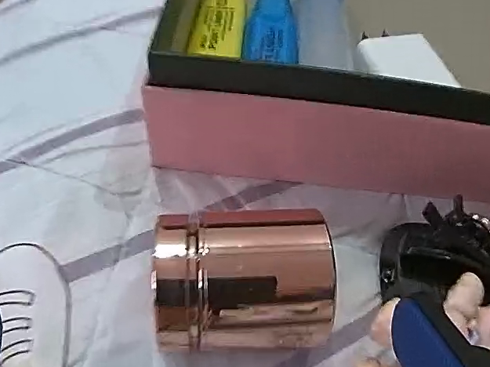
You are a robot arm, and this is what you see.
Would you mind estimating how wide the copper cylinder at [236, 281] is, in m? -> I'd estimate 0.052 metres.
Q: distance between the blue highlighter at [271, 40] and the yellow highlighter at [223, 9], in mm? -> Straight line: 36 millimetres.
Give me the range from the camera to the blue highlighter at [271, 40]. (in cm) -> 22.6 centimetres from the camera.
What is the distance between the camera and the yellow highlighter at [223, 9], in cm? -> Approximately 24.5 centimetres.
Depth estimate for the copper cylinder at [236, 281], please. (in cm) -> I'd estimate 13.0 centimetres.
